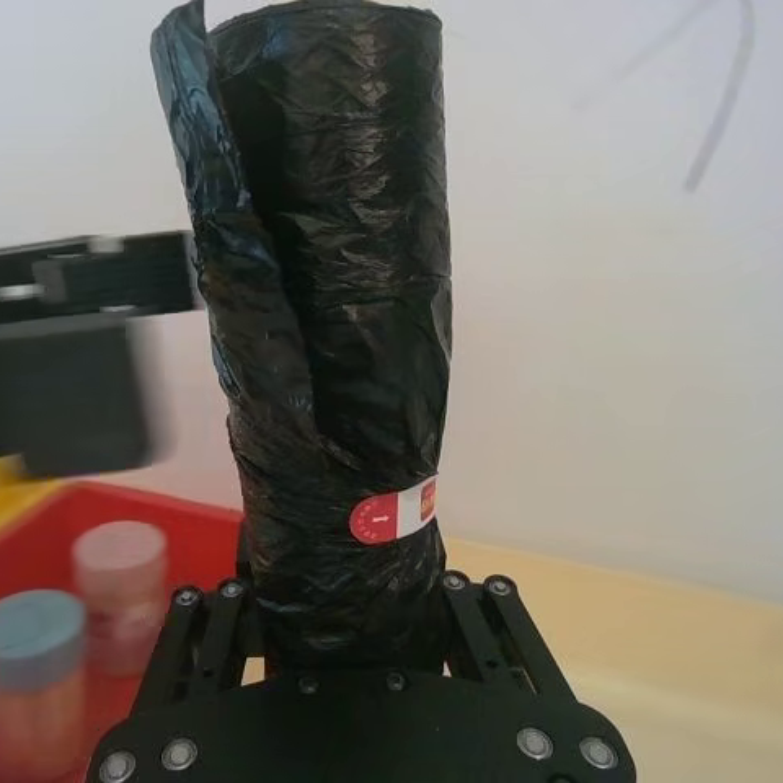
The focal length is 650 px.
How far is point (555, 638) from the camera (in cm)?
41.9
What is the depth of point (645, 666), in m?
0.408
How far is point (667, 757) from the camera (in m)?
0.362
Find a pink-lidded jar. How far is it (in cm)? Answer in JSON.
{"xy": [121, 555], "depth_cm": 36.3}
